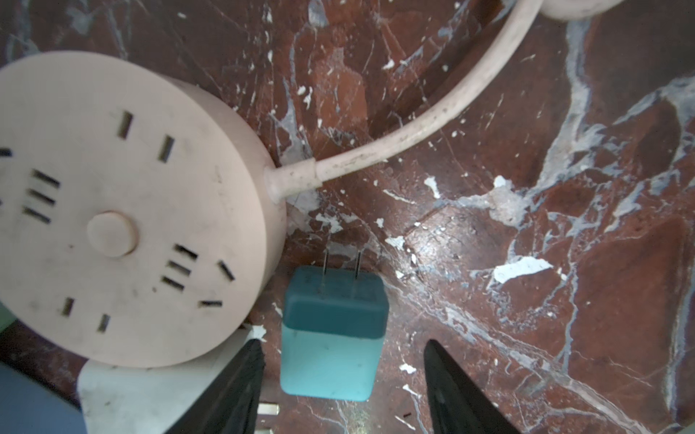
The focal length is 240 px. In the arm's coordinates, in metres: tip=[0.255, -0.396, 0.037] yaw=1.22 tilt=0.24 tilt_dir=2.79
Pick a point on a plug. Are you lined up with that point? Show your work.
Plug: at (334, 338)
Where the gripper would land: (344, 353)
Gap right in the picture ≈ -0.004 m
Gap up in the picture ≈ 0.007 m
Picture right, in the arm's axes = (cos(yaw), sin(yaw)) = (cos(1.22), sin(1.22)) = (0.344, 0.939)
Picture up, in the arm's axes = (-sin(yaw), cos(yaw)) = (-0.939, 0.344)
Move = gap right · picture right + gap up · picture up = -0.004 · (0.344, 0.939) + 0.007 · (-0.939, 0.344) = (-0.008, -0.001) m
Goal = tip + move = (0.255, -0.396) + (-0.008, -0.001) = (0.247, -0.397) m
Distance to move = √((-0.008)² + (-0.001)²) = 0.008 m
Lined up (within 0.02 m)? 0.008 < 0.02, so yes
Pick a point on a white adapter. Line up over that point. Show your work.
White adapter: at (150, 394)
Where the gripper would land: (344, 353)
Gap right in the picture ≈ -0.075 m
Gap up in the picture ≈ -0.014 m
Picture right, in the arm's axes = (cos(yaw), sin(yaw)) = (cos(1.22), sin(1.22)) = (0.344, 0.939)
Picture up, in the arm's axes = (-sin(yaw), cos(yaw)) = (-0.939, 0.344)
Move = gap right · picture right + gap up · picture up = -0.075 · (0.344, 0.939) + (-0.014) · (-0.939, 0.344) = (-0.013, -0.075) m
Goal = tip + move = (0.255, -0.396) + (-0.013, -0.075) = (0.242, -0.471) m
Distance to move = √((-0.013)² + (-0.075)²) = 0.076 m
Lined up before the move (within 0.02 m)? 0.076 ≥ 0.02, so no
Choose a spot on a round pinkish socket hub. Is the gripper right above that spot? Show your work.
Round pinkish socket hub: at (124, 210)
Where the gripper would land: (344, 353)
Gap right in the picture ≈ -0.071 m
Gap up in the picture ≈ 0.055 m
Picture right, in the arm's axes = (cos(yaw), sin(yaw)) = (cos(1.22), sin(1.22)) = (0.344, 0.939)
Picture up, in the arm's axes = (-sin(yaw), cos(yaw)) = (-0.939, 0.344)
Move = gap right · picture right + gap up · picture up = -0.071 · (0.344, 0.939) + 0.055 · (-0.939, 0.344) = (-0.076, -0.048) m
Goal = tip + move = (0.255, -0.396) + (-0.076, -0.048) = (0.179, -0.444) m
Distance to move = √((-0.076)² + (-0.048)²) = 0.090 m
Lined up (within 0.02 m)? 0.090 ≥ 0.02, so no
